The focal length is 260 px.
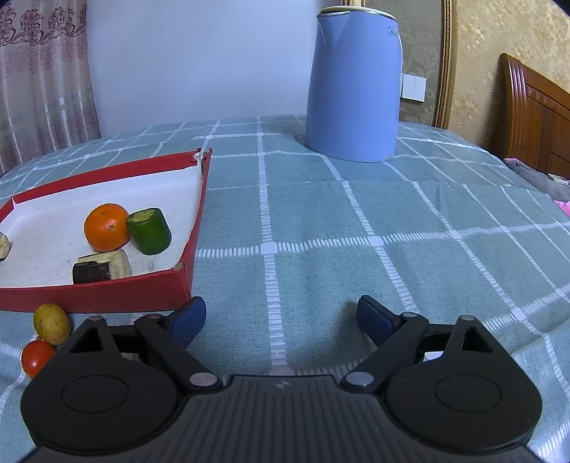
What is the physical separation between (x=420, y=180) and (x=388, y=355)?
1.018 feet

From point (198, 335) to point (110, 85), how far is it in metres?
1.389

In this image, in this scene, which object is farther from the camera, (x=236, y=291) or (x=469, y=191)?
(x=469, y=191)

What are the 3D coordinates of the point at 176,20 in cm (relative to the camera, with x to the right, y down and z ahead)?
(-43.4, -89.7, 76.1)

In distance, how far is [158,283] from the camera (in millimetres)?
137

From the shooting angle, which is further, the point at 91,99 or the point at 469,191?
the point at 91,99

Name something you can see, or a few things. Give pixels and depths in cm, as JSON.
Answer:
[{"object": "teal checked bedcover", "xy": [356, 232], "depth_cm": 22.2}, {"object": "blue kettle", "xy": [352, 85], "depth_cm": 30.5}]

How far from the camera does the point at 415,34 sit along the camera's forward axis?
2.004 ft

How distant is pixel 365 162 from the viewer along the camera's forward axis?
1.151 feet

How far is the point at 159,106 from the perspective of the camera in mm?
1007

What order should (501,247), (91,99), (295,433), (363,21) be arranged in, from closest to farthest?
(295,433), (501,247), (363,21), (91,99)

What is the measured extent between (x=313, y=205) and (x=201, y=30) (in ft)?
3.352

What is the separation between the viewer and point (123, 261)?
15.0 cm

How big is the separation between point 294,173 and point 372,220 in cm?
12.3

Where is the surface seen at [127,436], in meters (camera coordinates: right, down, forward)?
(-0.030, 0.038, 0.034)

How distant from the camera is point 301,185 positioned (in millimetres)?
288

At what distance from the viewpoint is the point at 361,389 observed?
0.173ft

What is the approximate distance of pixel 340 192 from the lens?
277 mm
